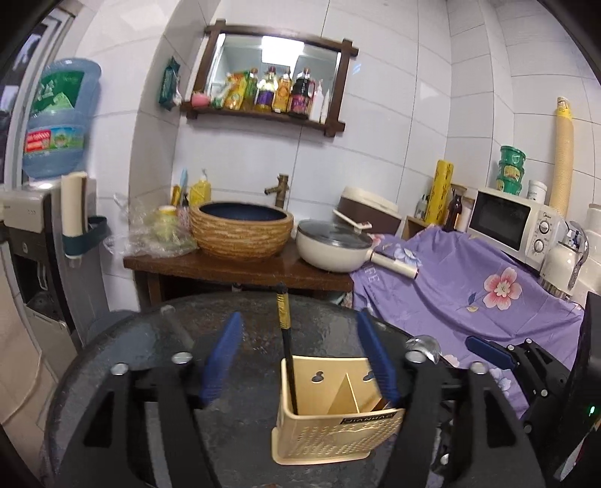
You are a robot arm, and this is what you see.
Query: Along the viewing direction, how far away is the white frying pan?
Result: around 73.3 centimeters
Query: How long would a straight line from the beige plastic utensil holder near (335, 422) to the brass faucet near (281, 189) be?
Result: around 93.9 centimeters
